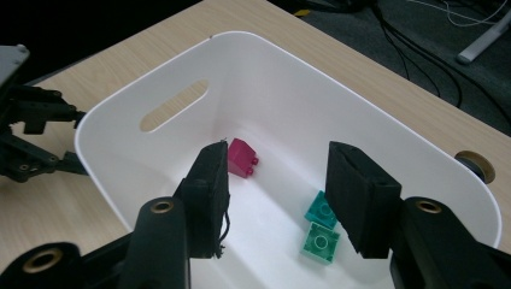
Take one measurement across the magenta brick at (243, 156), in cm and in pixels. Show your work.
Actual size ≈ 4.4 cm
Edge pixels: (243, 141), (243, 177)
Size in pixels = 177 - 141 = 36 px
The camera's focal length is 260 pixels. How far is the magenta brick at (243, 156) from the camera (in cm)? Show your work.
Distance = focal length × actual size / size in pixels = 260 × 4.4 / 36 = 31.8 cm
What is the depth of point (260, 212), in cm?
30.3
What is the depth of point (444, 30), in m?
1.556
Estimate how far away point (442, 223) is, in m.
0.060
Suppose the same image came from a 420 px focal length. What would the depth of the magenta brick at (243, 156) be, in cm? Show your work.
Distance = focal length × actual size / size in pixels = 420 × 4.4 / 36 = 51.3 cm
